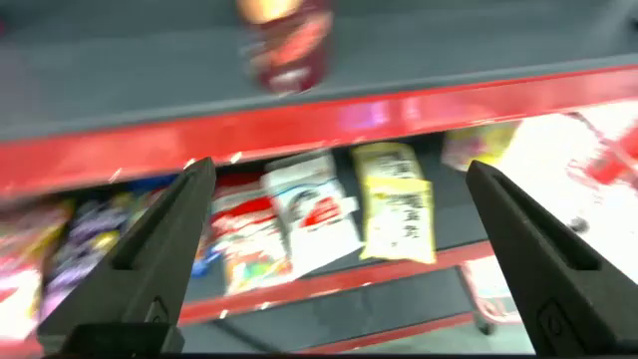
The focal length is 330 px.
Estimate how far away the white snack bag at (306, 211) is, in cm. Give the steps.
True span ≈ 12.8 cm
Endpoints: (283, 220), (344, 198)
Span in pixels = √((344 − 283)² + (220 − 198)²) = 65 px
Depth = focal length × true span / span in pixels = 330 × 12.8 / 65 = 65.0 cm
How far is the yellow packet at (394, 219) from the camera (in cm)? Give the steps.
True span ≈ 13.4 cm
Endpoints: (365, 218), (432, 221)
Span in pixels = √((432 − 365)² + (221 − 218)²) = 67 px
Depth = focal length × true span / span in pixels = 330 × 13.4 / 67 = 66.0 cm
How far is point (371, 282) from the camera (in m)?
0.64
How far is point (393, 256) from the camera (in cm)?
60.8
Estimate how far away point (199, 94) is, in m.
0.28
